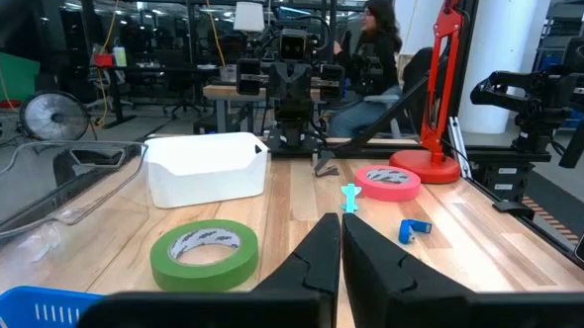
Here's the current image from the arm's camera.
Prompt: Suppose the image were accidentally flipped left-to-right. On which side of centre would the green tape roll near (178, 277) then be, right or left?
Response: right

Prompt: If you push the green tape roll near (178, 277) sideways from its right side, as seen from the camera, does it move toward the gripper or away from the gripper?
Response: away from the gripper

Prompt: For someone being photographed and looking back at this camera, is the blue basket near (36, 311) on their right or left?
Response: right

